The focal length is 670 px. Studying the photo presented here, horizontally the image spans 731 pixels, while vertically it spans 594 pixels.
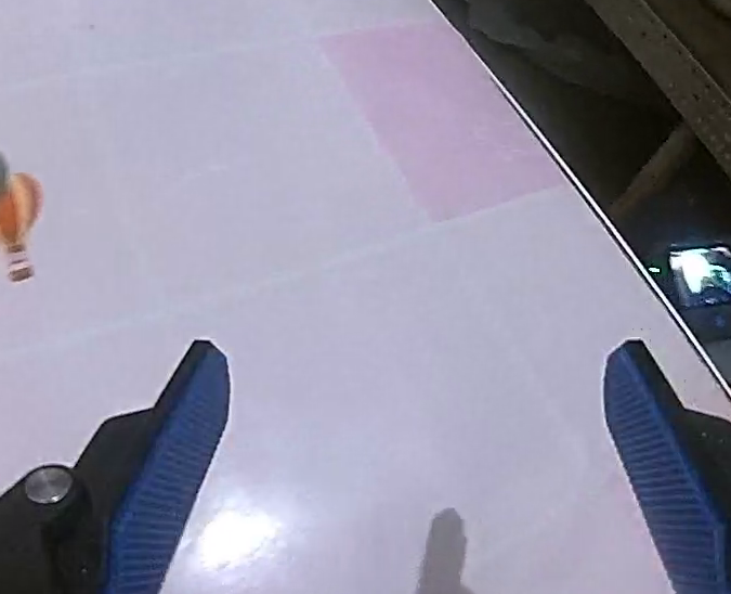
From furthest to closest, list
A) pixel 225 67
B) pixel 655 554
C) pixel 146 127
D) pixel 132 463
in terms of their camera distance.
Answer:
pixel 225 67, pixel 146 127, pixel 655 554, pixel 132 463

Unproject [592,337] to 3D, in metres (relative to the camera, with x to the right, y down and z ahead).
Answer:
(0.078, 0.016, 0.221)

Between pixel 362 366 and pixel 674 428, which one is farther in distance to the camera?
pixel 362 366

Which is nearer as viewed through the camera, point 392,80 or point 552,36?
point 392,80

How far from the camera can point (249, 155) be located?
0.713 feet

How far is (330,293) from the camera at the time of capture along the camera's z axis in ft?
0.659

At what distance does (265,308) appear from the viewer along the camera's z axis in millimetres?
192

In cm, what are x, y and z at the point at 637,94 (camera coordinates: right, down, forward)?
(47.6, -34.3, 105.4)

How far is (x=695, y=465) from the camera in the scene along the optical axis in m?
0.081

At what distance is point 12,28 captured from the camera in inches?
8.39

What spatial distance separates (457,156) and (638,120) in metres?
0.983

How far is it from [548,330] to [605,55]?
97.4 cm

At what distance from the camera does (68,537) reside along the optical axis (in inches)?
2.85

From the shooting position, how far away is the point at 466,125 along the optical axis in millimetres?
257

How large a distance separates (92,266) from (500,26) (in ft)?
3.420

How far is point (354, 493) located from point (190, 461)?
81 millimetres

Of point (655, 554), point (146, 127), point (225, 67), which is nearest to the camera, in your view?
point (655, 554)

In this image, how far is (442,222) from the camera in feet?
0.745

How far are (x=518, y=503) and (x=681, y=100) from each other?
1.870 ft

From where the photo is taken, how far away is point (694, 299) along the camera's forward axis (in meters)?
0.394

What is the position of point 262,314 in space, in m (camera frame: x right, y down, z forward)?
(-0.030, 0.006, 0.191)

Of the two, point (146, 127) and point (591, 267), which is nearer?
point (146, 127)

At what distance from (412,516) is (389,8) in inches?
8.67
